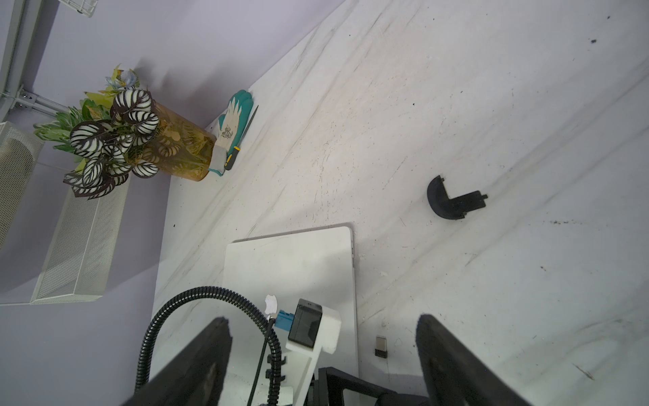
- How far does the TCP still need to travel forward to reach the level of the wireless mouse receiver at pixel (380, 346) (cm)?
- Roughly 11.1 cm
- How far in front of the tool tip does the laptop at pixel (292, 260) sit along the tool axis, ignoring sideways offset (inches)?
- Roughly 9.2 in
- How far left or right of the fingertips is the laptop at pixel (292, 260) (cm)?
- Left by 4.9 cm
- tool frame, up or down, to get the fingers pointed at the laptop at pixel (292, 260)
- Down
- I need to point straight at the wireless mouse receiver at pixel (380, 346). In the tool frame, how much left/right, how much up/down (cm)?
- Right by 7.3 cm, down by 18.8 cm
